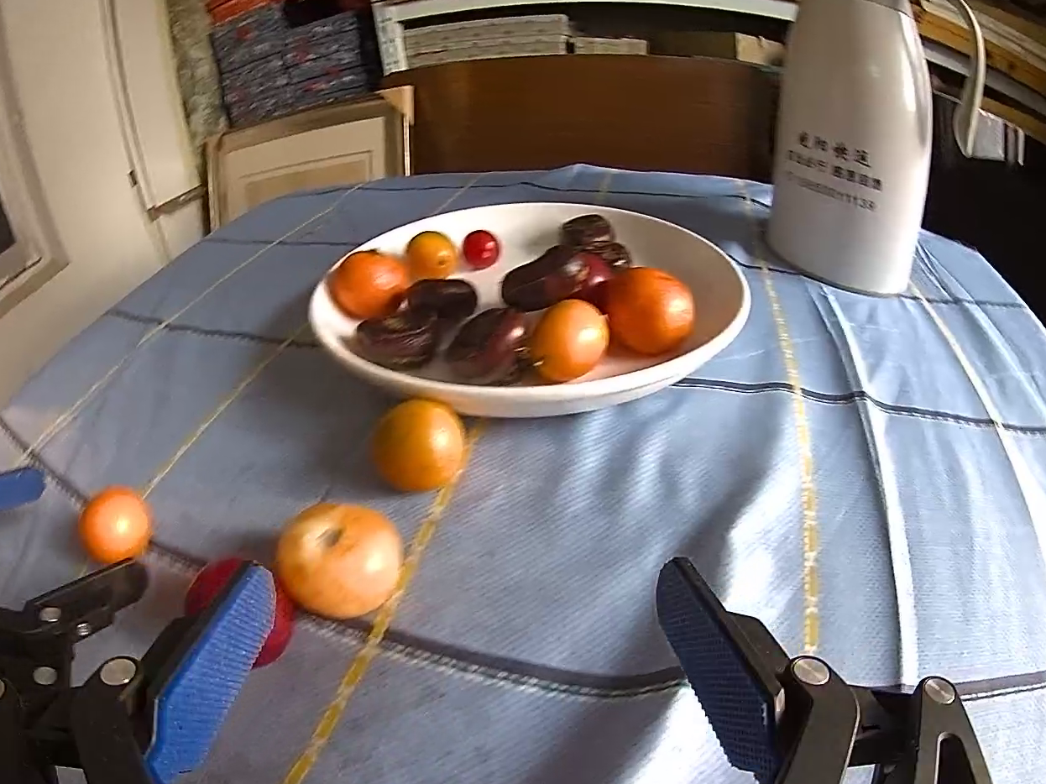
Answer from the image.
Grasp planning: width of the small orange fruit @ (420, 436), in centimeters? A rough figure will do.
4 centimeters wide.

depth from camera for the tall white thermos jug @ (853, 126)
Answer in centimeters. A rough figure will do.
Maybe 24 centimeters.

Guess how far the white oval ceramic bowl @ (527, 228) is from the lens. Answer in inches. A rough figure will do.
It's 15 inches away.

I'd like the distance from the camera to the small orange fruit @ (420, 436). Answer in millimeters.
Somewhere near 199 millimeters.

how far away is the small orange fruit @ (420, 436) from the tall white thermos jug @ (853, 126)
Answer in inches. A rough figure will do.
Estimated: 14 inches.

